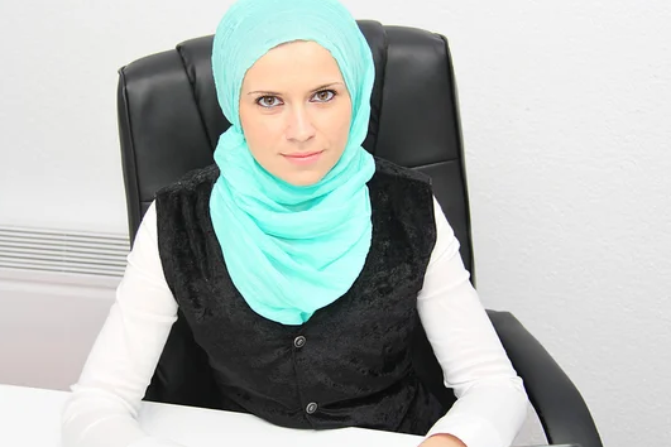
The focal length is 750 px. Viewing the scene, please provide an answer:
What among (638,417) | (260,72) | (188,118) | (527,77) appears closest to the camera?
(260,72)

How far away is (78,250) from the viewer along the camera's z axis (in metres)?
1.66

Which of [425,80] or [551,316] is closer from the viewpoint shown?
[425,80]

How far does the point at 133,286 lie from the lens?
99 cm

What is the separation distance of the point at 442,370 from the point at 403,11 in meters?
0.69

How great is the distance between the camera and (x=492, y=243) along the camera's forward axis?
157 centimetres

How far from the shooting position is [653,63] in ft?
4.49

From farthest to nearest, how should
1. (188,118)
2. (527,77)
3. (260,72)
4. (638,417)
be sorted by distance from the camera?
(638,417) → (527,77) → (188,118) → (260,72)

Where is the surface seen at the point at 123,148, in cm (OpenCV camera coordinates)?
(-31, -11, 109)

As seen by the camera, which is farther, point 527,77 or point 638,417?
point 638,417

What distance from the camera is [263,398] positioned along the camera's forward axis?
3.46ft

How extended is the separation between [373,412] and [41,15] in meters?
1.06

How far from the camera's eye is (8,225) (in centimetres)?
167

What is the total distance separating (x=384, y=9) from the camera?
4.65 feet

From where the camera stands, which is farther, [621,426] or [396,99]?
[621,426]

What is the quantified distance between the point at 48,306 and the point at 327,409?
3.04 ft

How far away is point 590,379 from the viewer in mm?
1658

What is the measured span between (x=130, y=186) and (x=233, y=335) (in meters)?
0.28

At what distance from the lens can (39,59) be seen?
156cm

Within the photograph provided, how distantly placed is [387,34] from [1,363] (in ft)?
4.18

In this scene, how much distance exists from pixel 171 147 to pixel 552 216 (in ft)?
2.66

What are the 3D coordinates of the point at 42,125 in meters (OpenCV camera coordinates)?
(-0.64, -0.21, 1.62)

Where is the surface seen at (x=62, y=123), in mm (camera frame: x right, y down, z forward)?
(-591, -217, 1606)
